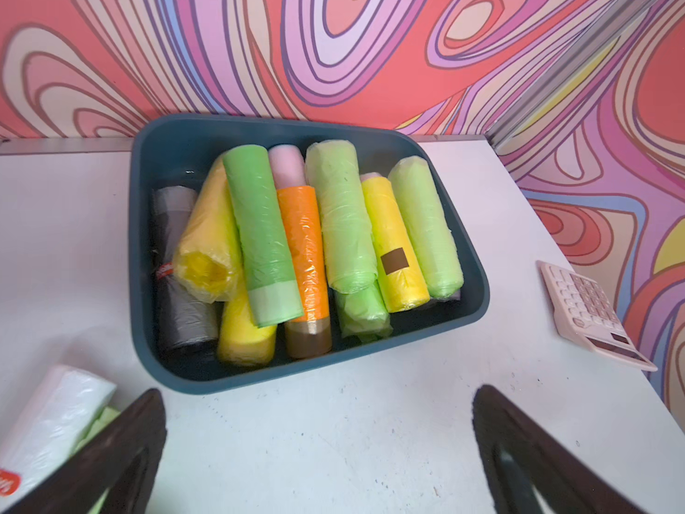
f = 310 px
How long is the paler green roll near (331, 159) physically?
150 millimeters
Would you say the paler green roll near (331, 159) is wider than 28 millimeters?
yes
Could you check which is nearer to the camera, the orange roll near (309, 338) or the paler green roll near (331, 159)?
the orange roll
Tell me how far it is between the yellow roll near (402, 283) and the paler green roll near (331, 159).
137 millimeters
